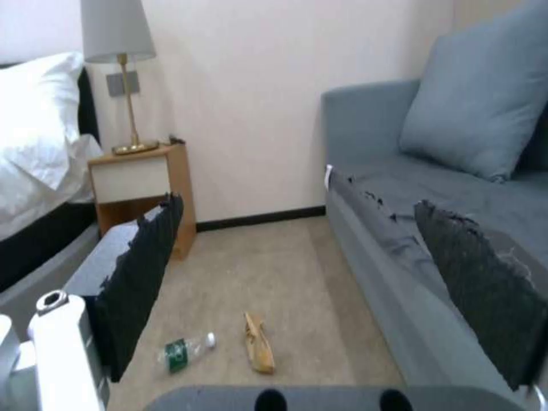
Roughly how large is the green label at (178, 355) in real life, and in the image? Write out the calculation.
Physical size ≈ 6.1 cm
Endpoints: (166, 358), (187, 354)
Size in the image = √((187 − 166)² + (358 − 354)²) = 21 px
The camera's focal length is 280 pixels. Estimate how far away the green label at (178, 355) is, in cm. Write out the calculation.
Distance = focal length × physical size / size in the image = 280 × 6.1 / 21 = 81.3 cm
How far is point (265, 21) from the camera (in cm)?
155.4
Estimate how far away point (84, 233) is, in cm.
131.0
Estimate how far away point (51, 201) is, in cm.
110.1
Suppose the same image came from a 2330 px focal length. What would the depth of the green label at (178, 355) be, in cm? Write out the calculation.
Distance = focal length × physical size / size in the image = 2330 × 6.1 / 21 = 676.8 cm
